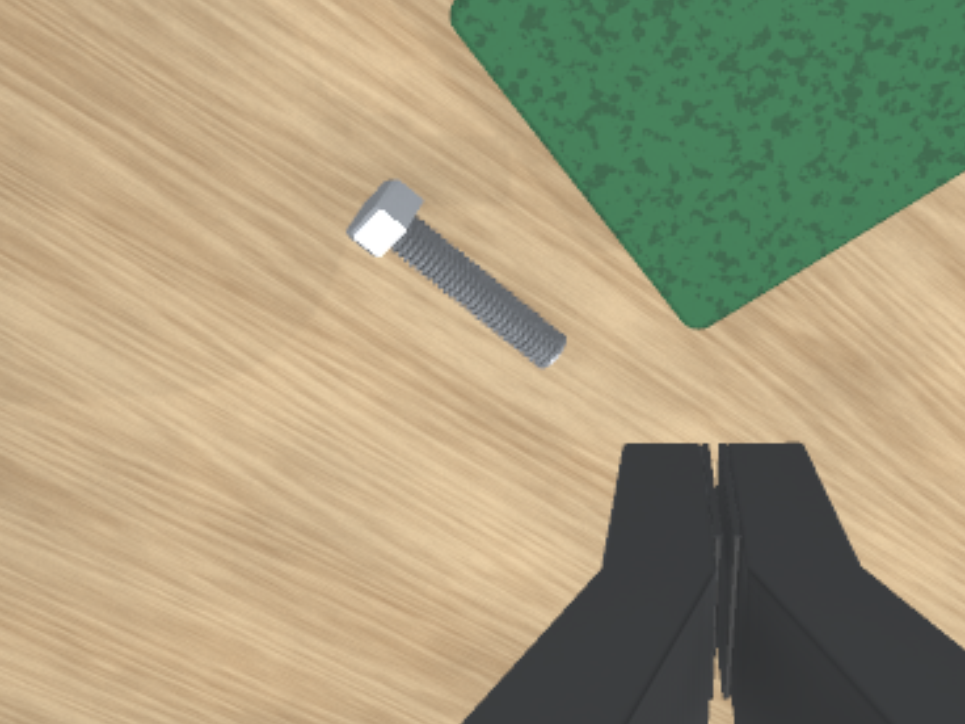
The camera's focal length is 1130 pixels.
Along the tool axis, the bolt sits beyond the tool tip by 9.1 centimetres.
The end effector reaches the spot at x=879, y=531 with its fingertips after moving 4.8 centimetres to the right, 8.3 centimetres down and 10.4 centimetres forward.
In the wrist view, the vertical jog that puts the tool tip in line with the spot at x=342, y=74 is 1.8 centimetres up.
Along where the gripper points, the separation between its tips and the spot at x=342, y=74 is 9.9 centimetres.
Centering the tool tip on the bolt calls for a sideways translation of 3.7 centimetres to the left.
